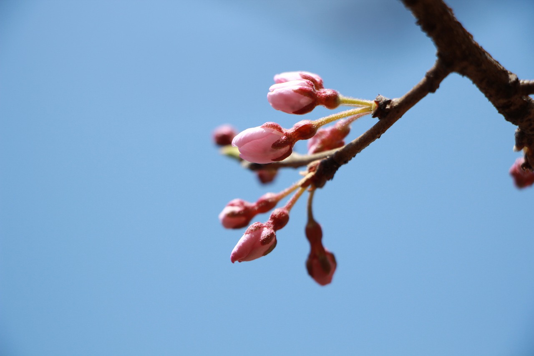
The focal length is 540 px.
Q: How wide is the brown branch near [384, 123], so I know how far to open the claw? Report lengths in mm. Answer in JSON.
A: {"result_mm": 3}
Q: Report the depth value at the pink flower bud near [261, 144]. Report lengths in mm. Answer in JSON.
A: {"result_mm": 85}
